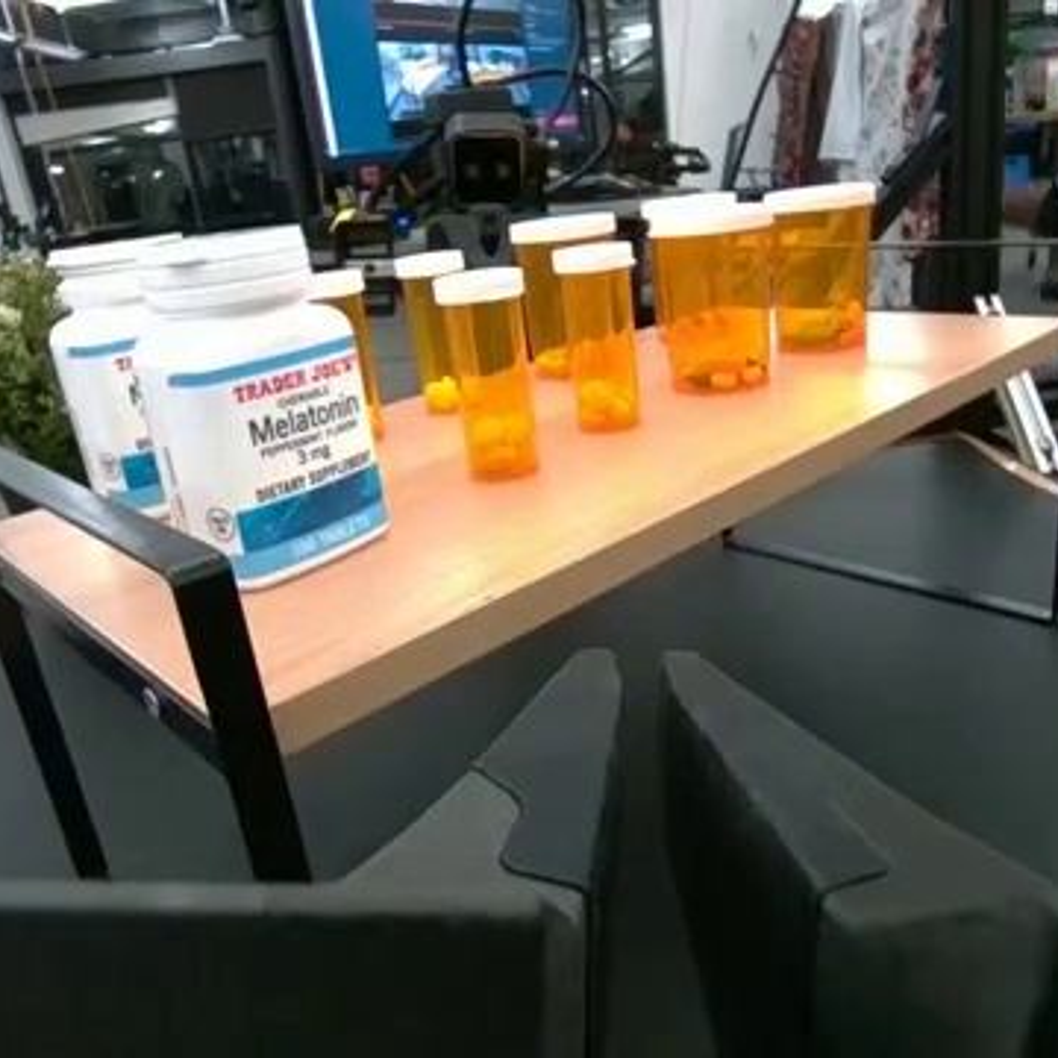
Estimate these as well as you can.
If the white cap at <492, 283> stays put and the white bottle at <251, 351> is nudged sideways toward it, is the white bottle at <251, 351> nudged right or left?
right

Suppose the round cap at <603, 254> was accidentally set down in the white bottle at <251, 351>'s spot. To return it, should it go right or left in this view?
right

